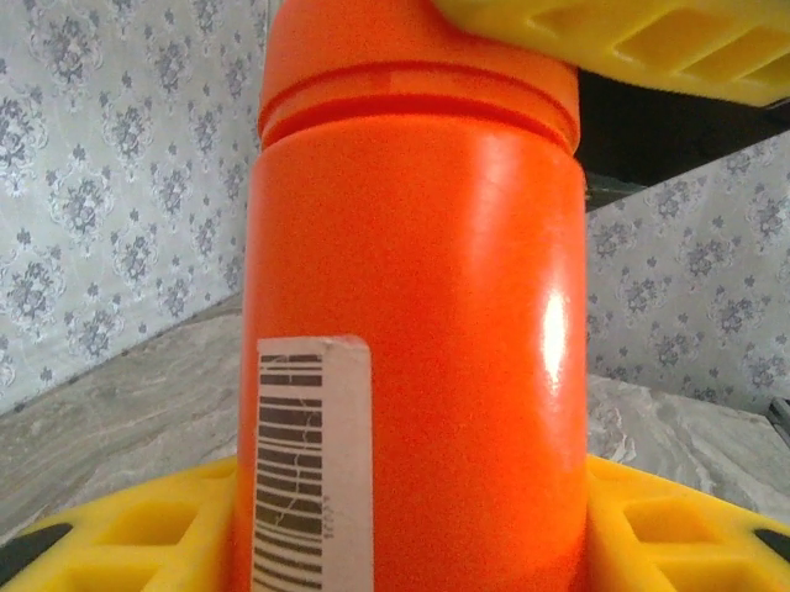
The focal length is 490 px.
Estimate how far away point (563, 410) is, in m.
0.061
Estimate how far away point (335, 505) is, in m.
0.054
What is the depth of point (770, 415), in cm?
62.8
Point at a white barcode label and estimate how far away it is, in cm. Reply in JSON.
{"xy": [314, 475], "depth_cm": 5.5}
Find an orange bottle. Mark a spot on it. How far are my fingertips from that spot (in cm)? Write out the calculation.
Where the fingertips would meet: pixel (407, 478), depth ~ 9.3 cm
Orange bottle: pixel (415, 212), depth ~ 5.5 cm
Forward = object depth - fingertip depth = 5.5 - 9.3 = -3.8 cm
Right of the fingertips ~ 0.0 cm
Down from the fingertips ~ -4.5 cm
Straight-line distance = sqrt(forward**2 + right**2 + down**2) = sqrt((-3.8)**2 + 0.0**2 + (-4.5)**2) = 5.9 cm
